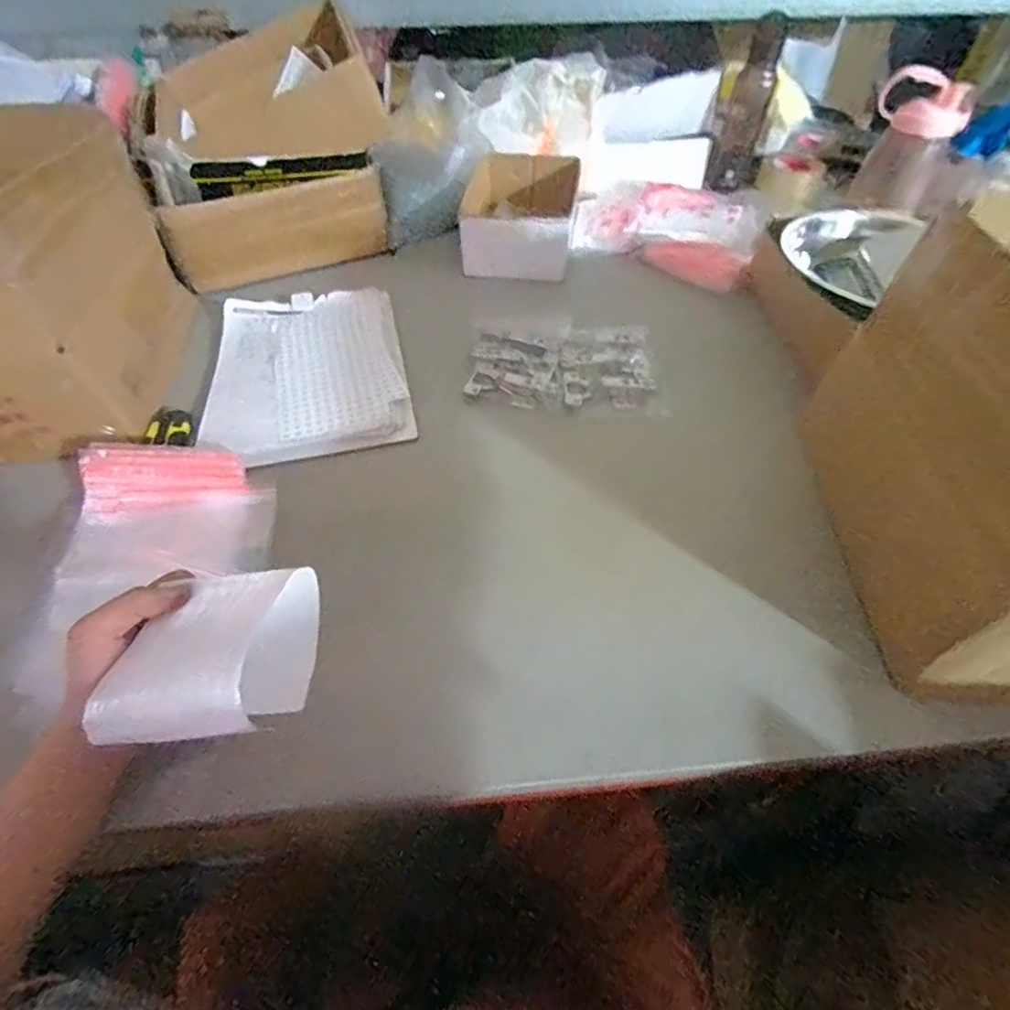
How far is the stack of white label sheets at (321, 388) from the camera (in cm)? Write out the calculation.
Endpoints: (197, 430), (418, 432)
Real size ≈ 28.0 cm
Size in the image = sqrt((418 - 197)^2 + (432 - 430)^2) = 221 px
Focal length ≈ 520 px
Depth = focal length * real size / size in the image = 520 * 28.0 / 221 = 65.9 cm
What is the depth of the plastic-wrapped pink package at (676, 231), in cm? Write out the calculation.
Endpoints: (576, 205), (753, 252)
Real size ≈ 29.3 cm
Size in the image = sqrt((753 - 576)^2 + (252 - 205)^2) = 183 px
Depth = focal length * real size / size in the image = 520 * 29.3 / 183 = 83.3 cm
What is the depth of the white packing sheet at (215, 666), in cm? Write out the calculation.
Endpoints: (91, 695), (315, 668)
Real size ≈ 14.5 cm
Size in the image = sqrt((315 - 91)^2 + (695 - 668)^2) = 226 px
Depth = focal length * real size / size in the image = 520 * 14.5 / 226 = 33.4 cm
